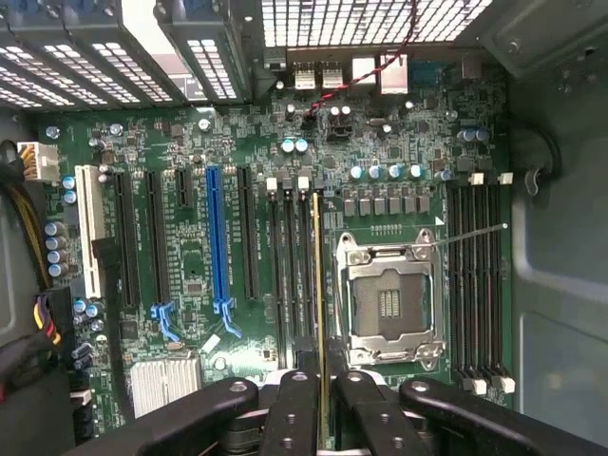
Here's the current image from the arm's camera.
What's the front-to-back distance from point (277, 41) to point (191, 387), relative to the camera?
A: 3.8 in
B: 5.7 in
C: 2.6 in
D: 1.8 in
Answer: D
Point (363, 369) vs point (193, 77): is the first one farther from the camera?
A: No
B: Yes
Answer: B
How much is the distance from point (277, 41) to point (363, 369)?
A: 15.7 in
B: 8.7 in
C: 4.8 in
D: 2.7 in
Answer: B
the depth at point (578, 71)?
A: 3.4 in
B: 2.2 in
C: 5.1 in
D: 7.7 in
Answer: D
